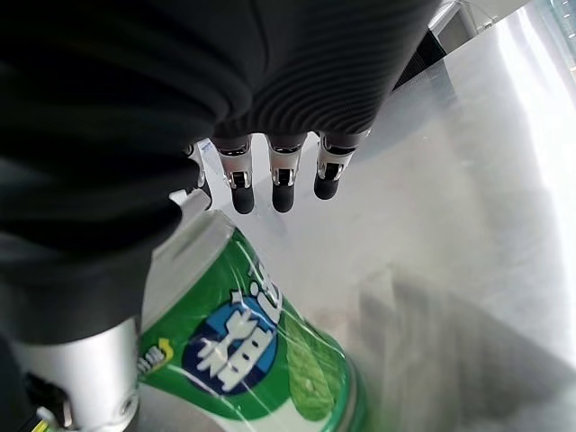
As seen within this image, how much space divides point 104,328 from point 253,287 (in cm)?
5.2

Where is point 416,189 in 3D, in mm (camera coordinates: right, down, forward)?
(118, -33, 236)

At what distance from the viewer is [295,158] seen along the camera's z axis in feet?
0.379

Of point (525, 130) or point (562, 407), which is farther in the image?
point (525, 130)

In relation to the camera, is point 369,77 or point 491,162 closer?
point 369,77

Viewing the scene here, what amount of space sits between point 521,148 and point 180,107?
228 millimetres

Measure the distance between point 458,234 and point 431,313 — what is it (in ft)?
0.183

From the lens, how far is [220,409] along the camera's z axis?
0.093m

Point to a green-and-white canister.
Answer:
[261, 350]

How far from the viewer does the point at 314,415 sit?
10.2 cm

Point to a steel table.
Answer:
[467, 207]

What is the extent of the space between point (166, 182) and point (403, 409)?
134 millimetres

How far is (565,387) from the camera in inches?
3.74

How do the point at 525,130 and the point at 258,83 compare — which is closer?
the point at 258,83

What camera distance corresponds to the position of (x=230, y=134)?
0.084 metres

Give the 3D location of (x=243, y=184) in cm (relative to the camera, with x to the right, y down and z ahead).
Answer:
(-1.6, -2.2, 14.2)

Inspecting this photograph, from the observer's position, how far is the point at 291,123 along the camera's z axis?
0.078 m

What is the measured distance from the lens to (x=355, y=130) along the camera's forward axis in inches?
3.50

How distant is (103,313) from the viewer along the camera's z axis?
6.3 centimetres
